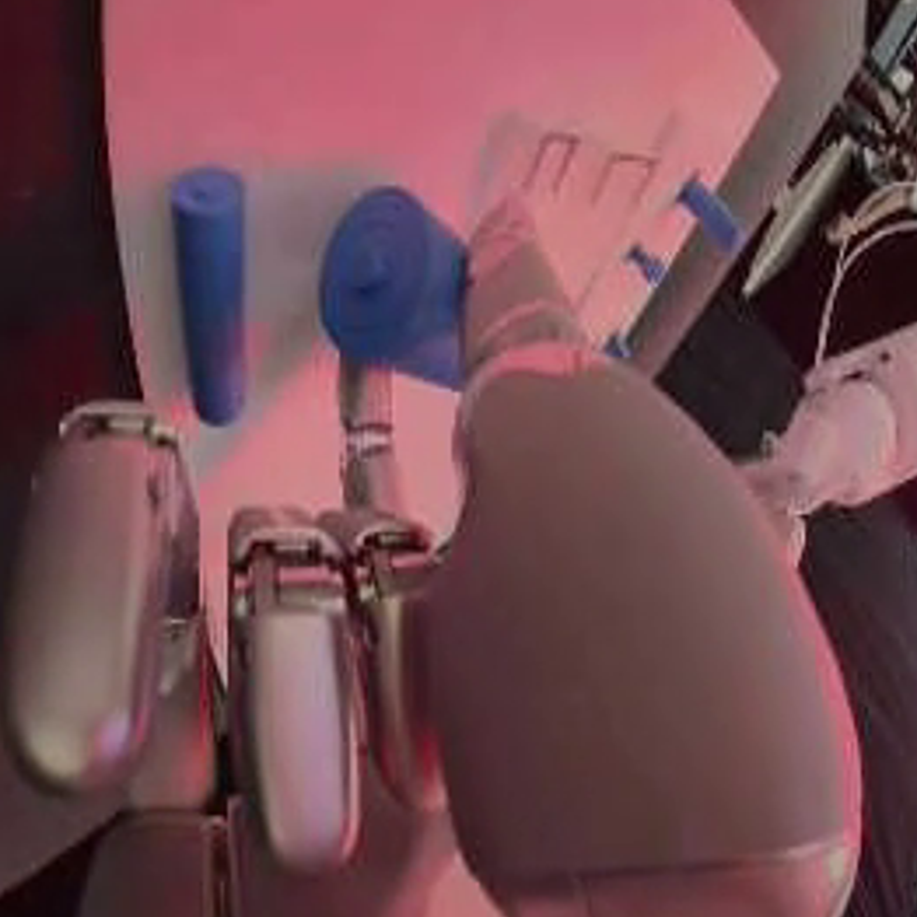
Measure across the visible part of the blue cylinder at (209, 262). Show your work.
Physical span ≈ 4.7 cm
Endpoints: (205, 169), (217, 424)
Span in the image = √((217 - 205)² + (424 - 169)²) = 255 px
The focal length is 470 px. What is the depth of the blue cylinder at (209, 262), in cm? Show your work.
Distance from the camera = focal length · physical span / span in the image = 470 · 4.7 / 255 = 8.7 cm
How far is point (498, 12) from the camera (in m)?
0.10
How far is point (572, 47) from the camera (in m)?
0.12
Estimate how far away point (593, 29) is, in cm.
12.2
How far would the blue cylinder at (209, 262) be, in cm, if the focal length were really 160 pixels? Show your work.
Distance from the camera = focal length · physical span / span in the image = 160 · 4.7 / 255 = 2.9 cm
